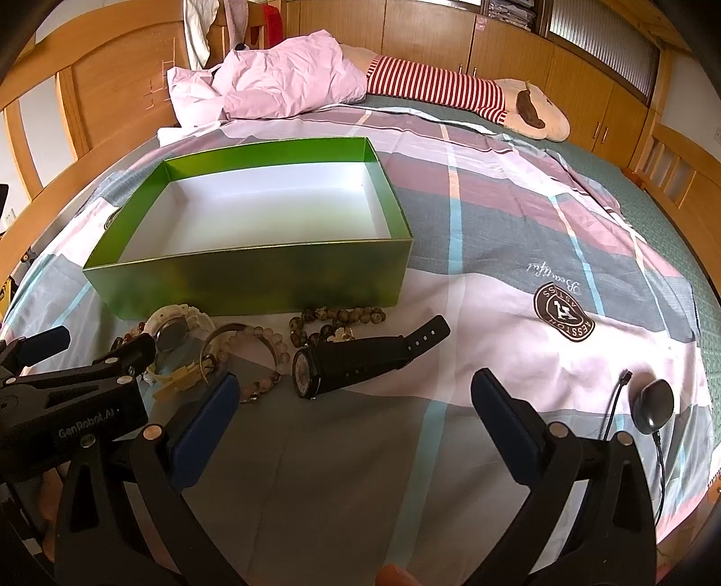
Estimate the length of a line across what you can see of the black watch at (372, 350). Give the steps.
Real size ≈ 11.3 cm
Opposite edges: (293, 377), (448, 325)
Size in pixels = √((448 − 293)² + (377 − 325)²) = 163 px
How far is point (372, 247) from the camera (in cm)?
17.8
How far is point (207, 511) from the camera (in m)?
0.118
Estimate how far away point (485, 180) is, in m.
0.403
